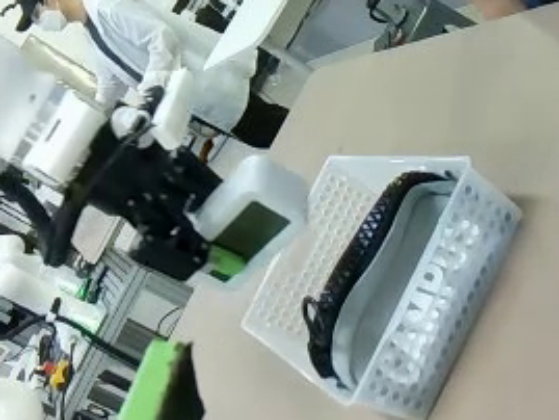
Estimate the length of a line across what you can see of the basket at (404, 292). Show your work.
Real size: about 21.3 cm
Edge pixels: (322, 392), (443, 157)
Size in pixels = sqrt((443 - 322)^2 + (392 - 157)^2) = 264 px
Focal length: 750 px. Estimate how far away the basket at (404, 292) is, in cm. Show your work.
Distance from the camera = focal length * real size / size in pixels = 750 * 21.3 / 264 = 60.5 cm
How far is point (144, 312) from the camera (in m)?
2.456
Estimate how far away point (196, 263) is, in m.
0.620
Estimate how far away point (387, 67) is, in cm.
104.5
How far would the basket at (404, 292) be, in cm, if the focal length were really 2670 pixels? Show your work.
Distance from the camera = focal length * real size / size in pixels = 2670 * 21.3 / 264 = 215.4 cm
